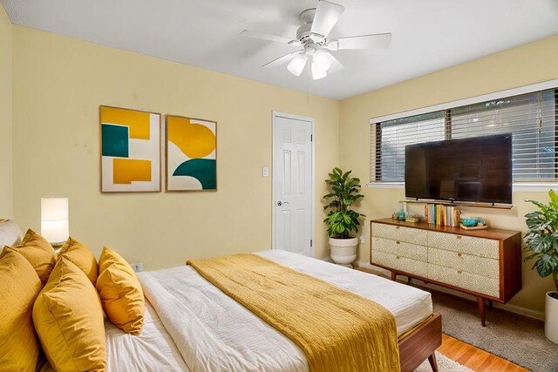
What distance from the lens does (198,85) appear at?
3348mm

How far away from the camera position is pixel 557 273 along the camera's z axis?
228 centimetres

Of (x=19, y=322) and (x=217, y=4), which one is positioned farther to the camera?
(x=217, y=4)

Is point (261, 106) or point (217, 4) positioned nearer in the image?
point (217, 4)

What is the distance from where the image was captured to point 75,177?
266cm

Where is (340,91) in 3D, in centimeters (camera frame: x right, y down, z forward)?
(90, -139, 419)

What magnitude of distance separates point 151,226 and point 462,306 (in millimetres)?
3388

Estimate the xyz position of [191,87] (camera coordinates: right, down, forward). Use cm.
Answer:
(-101, -113, 330)

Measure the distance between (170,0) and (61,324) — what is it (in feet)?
7.07

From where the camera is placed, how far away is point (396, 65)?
326 centimetres

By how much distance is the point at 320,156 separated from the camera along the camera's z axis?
177 inches

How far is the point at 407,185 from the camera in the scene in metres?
3.63

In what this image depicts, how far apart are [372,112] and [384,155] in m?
0.65

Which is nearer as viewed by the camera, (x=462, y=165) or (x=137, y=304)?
(x=137, y=304)

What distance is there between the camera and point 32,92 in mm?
2479

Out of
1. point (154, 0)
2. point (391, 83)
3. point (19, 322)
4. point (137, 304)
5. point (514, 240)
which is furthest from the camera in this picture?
point (391, 83)

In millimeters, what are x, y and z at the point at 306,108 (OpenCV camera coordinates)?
(412, -1163, 4305)

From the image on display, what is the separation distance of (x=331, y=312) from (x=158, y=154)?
2427 millimetres

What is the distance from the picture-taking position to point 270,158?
13.0ft

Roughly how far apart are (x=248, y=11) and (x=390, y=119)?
2530 millimetres

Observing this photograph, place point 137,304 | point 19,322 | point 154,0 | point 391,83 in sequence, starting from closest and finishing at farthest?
1. point 19,322
2. point 137,304
3. point 154,0
4. point 391,83

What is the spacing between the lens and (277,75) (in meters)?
3.57

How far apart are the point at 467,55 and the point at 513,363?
111 inches
